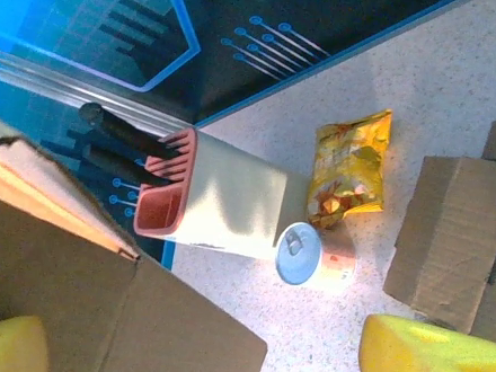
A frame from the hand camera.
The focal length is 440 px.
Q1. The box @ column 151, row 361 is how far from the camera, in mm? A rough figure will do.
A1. 142 mm

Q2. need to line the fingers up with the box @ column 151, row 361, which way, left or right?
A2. left

